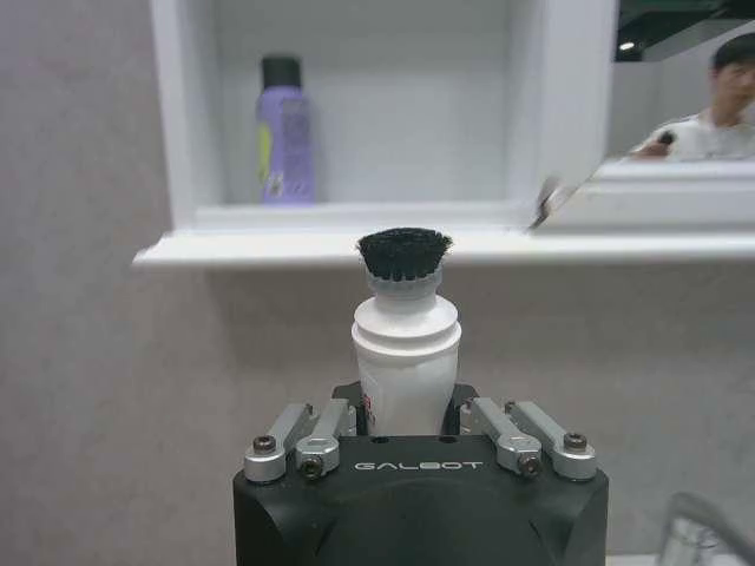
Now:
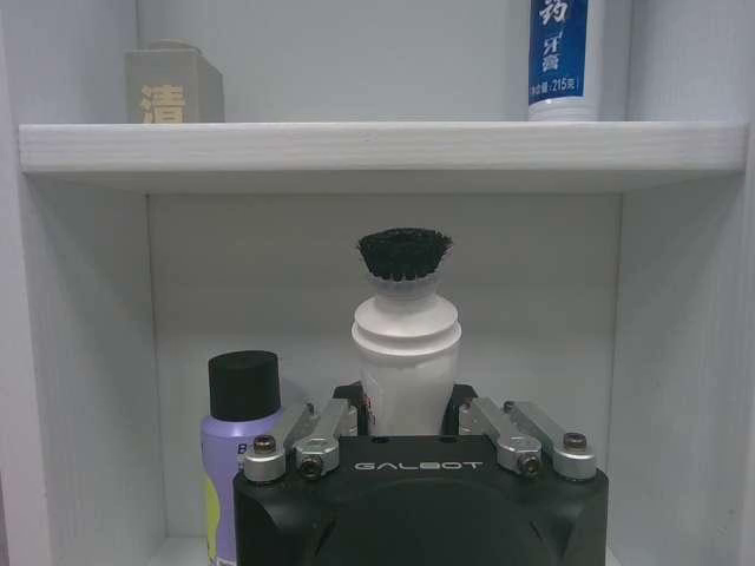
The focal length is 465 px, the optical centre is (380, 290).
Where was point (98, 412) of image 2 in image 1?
[199, 81]
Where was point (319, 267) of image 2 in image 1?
[323, 21]
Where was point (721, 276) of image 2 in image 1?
out of view
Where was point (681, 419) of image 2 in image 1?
[529, 74]
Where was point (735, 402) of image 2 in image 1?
[542, 35]
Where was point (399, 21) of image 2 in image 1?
out of view
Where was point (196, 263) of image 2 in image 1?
[245, 19]
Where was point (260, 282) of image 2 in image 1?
[286, 32]
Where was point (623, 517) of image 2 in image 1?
[510, 170]
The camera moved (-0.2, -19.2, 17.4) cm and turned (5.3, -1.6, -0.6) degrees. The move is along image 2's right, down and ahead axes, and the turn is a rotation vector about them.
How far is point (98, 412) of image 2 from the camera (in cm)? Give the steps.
Same point in image 1: (199, 81)
Lens distortion: small
With the camera's turn undone = (199, 81) rotated by (-5.3, 1.6, 0.6) degrees = (222, 131)
Parallax in y = 131 - 412 = -281 px
Pixels from centre = 131 - 290 = -159 px
Depth = (focal length × move down - pixels from centre × move ahead) / parallax = (465 × (-19.2) - (-159) × 17.4) / (-281) = (-8928 - (-2766.6)) / (-281) = -6161.4 / (-281) = 21.9 cm
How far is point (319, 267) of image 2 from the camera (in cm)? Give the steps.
Same point in image 1: (323, 21)
Lens distortion: small
With the camera's turn undone = (323, 21) rotated by (-5.3, 1.6, 0.6) degrees = (341, 76)
Parallax in y = 76 - 267 = -191 px
Pixels from centre = 76 - 290 = -214 px
Depth = (focal length × move down - pixels from centre × move ahead) / parallax = (465 × (-19.2) - (-214) × 17.4) / (-191) = (-8928 - (-3723.6)) / (-191) = -5204.4 / (-191) = 27.2 cm
